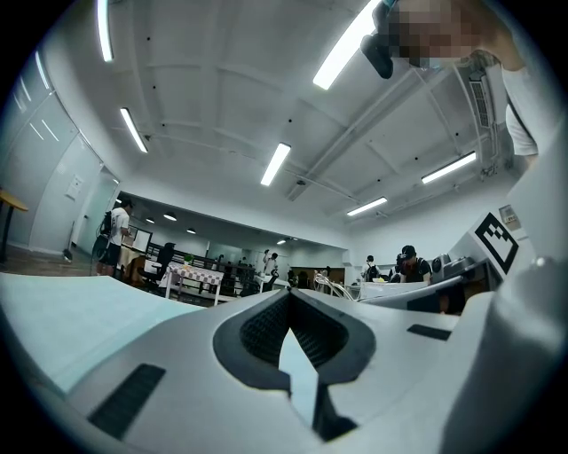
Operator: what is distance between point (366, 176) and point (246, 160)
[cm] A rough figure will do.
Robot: 303 centimetres.
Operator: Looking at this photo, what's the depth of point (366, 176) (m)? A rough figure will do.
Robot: 2.88 metres.
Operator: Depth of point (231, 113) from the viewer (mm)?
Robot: 2091 millimetres.
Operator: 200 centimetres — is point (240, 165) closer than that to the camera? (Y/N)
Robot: N.
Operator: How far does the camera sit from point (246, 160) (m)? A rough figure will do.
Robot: 3.18 metres.
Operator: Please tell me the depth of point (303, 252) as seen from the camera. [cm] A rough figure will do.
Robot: 543 centimetres.
